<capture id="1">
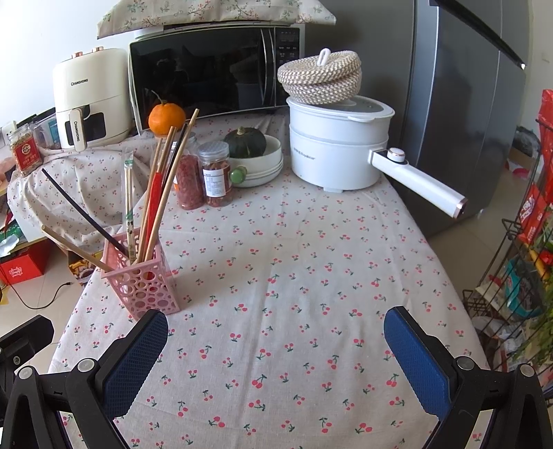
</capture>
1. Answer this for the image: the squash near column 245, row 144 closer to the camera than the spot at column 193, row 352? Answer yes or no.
No.
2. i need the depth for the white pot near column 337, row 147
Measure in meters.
0.469
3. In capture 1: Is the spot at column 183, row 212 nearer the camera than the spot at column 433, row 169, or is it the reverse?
spot at column 183, row 212
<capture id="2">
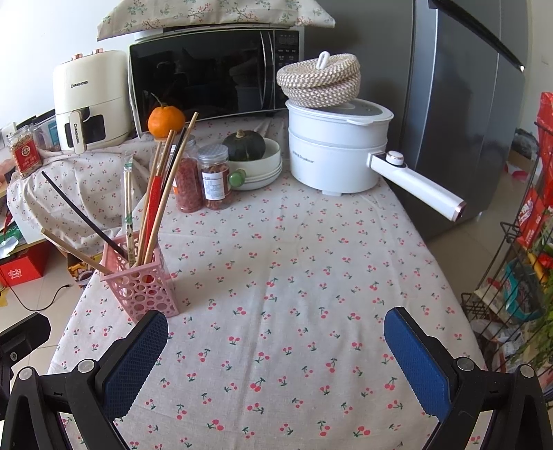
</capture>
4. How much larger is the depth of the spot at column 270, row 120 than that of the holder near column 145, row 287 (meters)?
0.466
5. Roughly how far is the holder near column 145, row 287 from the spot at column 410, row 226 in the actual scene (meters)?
0.472
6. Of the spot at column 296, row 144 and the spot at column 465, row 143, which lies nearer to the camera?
spot at column 296, row 144
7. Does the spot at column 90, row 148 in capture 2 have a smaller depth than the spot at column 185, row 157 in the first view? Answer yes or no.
No.
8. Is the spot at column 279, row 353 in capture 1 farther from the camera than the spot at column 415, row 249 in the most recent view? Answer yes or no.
No.
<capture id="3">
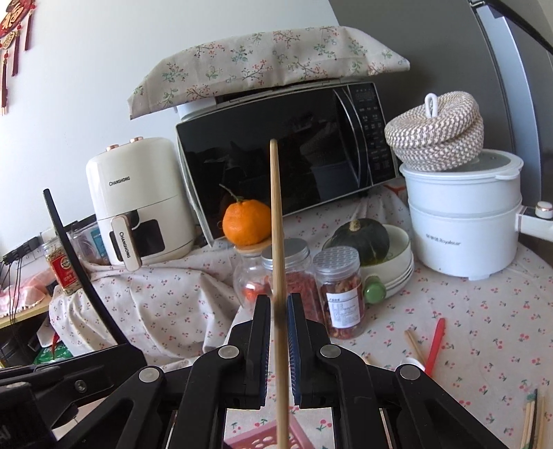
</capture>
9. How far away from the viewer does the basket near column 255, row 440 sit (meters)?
0.136
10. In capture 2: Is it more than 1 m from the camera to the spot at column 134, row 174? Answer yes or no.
No.
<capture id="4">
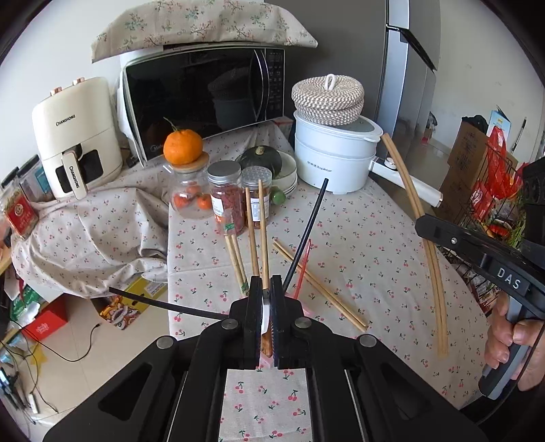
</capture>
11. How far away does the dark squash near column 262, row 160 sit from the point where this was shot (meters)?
0.452
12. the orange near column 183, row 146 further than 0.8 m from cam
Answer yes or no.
No.
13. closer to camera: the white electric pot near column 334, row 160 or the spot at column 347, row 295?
spot at column 347, row 295
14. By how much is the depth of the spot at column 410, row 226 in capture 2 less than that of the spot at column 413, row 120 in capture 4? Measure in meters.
0.180
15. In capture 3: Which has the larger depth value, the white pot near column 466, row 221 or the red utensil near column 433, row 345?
white pot
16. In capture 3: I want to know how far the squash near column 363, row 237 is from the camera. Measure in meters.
0.384
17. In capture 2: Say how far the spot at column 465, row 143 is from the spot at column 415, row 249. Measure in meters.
0.522
